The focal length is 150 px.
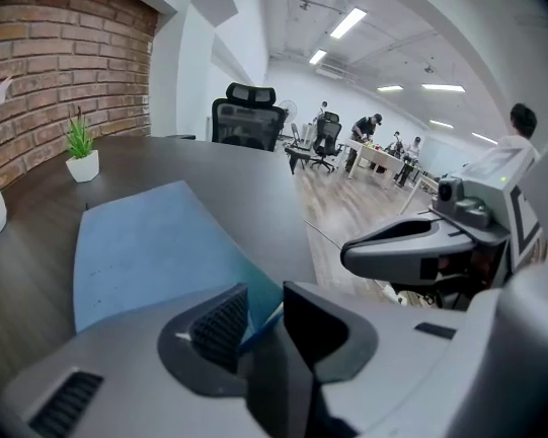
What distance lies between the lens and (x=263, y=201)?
235 mm

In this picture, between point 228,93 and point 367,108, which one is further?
point 367,108

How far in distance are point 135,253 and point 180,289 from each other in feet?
0.195

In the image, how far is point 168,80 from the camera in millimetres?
522

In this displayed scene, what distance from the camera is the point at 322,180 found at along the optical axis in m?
2.536

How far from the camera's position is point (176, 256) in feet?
0.402

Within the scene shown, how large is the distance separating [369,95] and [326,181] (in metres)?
4.011

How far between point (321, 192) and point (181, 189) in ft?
7.051

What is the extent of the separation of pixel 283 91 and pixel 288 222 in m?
5.148

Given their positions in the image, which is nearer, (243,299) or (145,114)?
(243,299)

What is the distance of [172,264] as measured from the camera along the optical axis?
11.5cm

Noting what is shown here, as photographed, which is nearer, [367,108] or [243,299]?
[243,299]

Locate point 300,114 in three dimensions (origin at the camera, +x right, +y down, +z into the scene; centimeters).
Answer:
(84.3, -320.8, 407.7)

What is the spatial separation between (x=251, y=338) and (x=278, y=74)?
5.421 m

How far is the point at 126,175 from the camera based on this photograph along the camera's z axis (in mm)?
205

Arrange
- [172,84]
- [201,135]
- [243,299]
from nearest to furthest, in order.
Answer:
1. [243,299]
2. [172,84]
3. [201,135]

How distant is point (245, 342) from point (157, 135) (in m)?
1.084

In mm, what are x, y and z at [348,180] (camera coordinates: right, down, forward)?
(1510, -748, 2856)

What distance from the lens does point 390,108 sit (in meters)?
3.698

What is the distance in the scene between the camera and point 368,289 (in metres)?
1.027

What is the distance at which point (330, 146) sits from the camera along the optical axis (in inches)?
105.11

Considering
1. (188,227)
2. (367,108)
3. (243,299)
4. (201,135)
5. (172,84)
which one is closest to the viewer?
(243,299)

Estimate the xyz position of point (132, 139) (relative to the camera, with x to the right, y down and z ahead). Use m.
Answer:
(-0.505, -0.280, 0.377)
